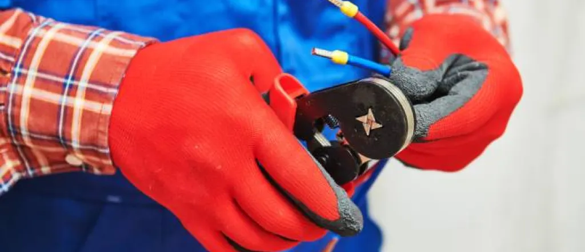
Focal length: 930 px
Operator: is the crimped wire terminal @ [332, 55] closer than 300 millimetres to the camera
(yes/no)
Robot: no
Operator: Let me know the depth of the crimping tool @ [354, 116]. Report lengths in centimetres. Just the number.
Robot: 55.1
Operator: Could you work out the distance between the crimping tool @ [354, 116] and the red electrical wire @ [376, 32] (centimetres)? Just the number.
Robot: 11.3
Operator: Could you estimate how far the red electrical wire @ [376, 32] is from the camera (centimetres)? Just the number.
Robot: 64.5
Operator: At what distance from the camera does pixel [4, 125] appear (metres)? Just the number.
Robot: 0.598
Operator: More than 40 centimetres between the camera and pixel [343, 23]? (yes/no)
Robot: yes
